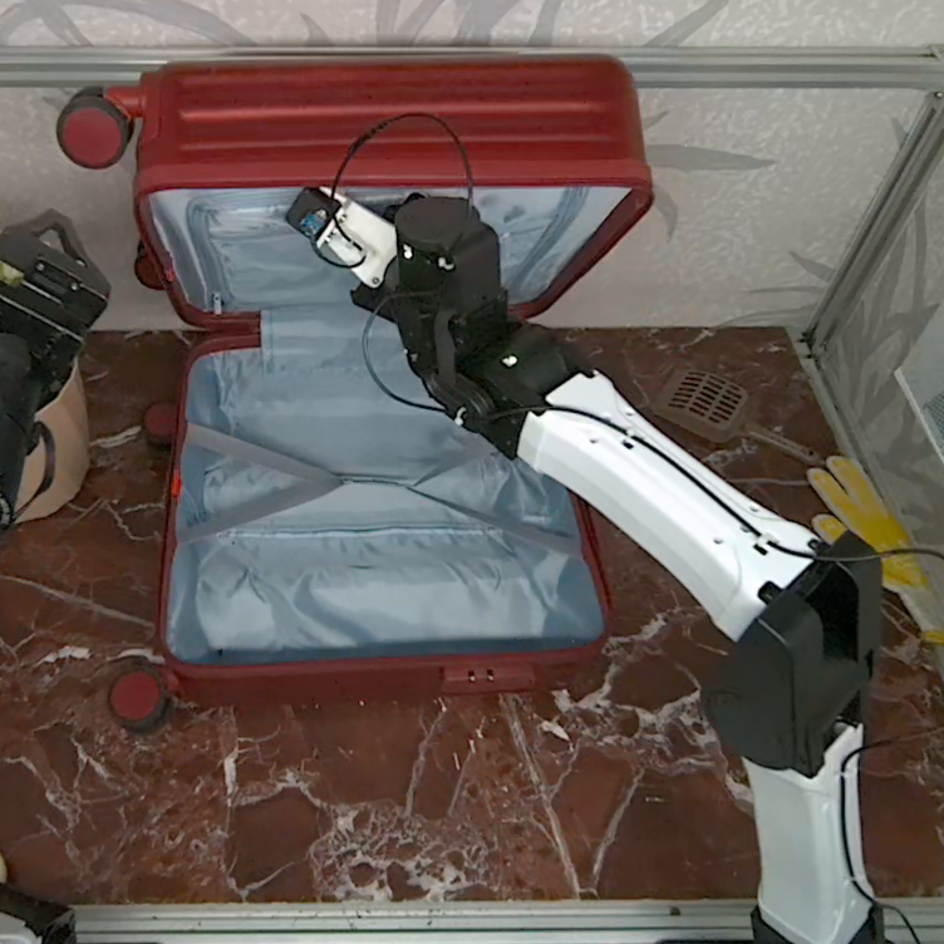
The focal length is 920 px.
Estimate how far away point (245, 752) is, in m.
0.880
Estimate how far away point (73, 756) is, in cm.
87.8
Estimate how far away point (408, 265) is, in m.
0.613
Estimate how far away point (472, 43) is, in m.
0.970
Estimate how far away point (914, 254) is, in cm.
108.8
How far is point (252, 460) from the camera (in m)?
1.010
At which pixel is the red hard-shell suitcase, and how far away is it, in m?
(327, 498), 0.953 m
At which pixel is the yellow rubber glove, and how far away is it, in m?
(860, 514), 1.054 m
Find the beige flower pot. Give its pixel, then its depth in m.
(55, 453), 0.541 m
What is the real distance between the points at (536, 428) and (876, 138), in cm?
75.3
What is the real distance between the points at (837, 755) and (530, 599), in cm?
40.8
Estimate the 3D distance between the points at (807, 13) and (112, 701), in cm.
97.3
